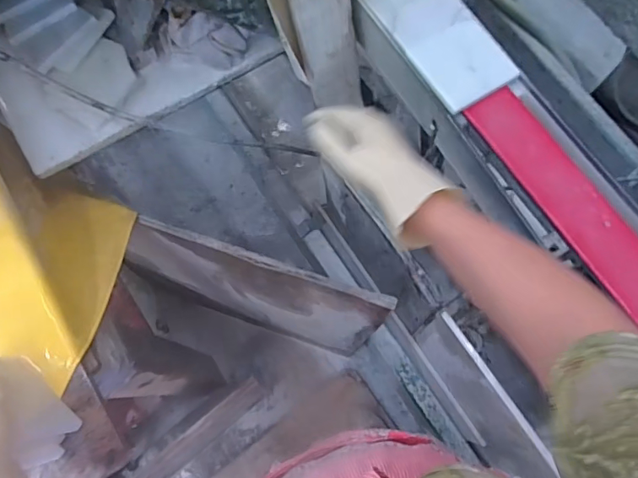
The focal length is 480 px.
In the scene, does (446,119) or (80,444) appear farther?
(446,119)

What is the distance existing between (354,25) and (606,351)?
0.53 metres

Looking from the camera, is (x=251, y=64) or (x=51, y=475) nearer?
(x=51, y=475)

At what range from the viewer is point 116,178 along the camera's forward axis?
1384mm

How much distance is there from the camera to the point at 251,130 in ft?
4.20

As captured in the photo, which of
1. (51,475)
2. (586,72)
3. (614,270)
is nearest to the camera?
(51,475)

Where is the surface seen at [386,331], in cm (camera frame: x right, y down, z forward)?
(15.3, 21.5, 108.8)

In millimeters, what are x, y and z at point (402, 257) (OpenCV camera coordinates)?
(121, 30, 705)

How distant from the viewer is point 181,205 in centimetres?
138.4

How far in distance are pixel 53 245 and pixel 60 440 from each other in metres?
0.27

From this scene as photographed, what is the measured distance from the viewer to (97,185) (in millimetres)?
1397

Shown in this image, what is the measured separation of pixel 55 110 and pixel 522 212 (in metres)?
0.61

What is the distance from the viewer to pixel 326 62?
2.179 ft

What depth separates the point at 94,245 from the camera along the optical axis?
636mm

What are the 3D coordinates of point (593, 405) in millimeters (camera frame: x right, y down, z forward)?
(150, 92, 262)

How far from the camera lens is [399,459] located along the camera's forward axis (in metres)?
0.40

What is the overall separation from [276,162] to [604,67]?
3.483ft

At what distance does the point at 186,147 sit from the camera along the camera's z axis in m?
1.48

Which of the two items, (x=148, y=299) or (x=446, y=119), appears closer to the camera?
(x=446, y=119)

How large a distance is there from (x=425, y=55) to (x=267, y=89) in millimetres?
878

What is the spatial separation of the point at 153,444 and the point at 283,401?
13.33 inches

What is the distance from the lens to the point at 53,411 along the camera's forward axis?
17.85 inches

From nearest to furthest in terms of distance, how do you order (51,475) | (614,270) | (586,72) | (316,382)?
(51,475) → (614,270) → (316,382) → (586,72)
